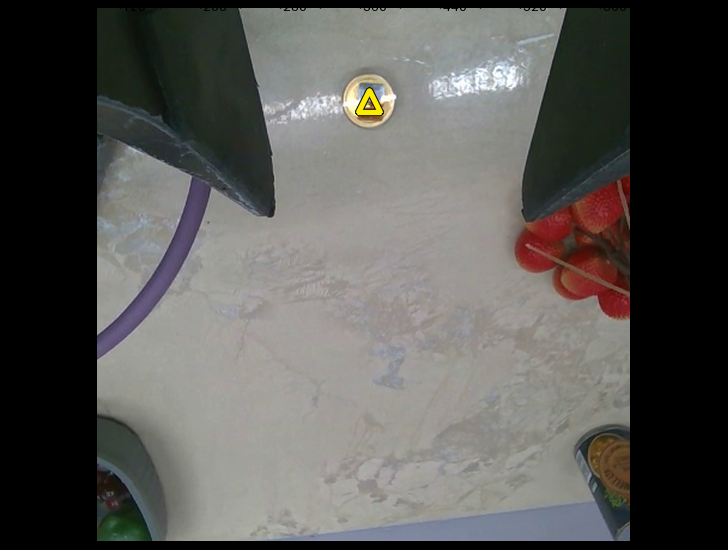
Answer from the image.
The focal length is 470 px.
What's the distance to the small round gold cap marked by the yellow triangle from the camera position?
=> Its depth is about 331 millimeters.
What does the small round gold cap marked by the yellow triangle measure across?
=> About 36 millimeters.
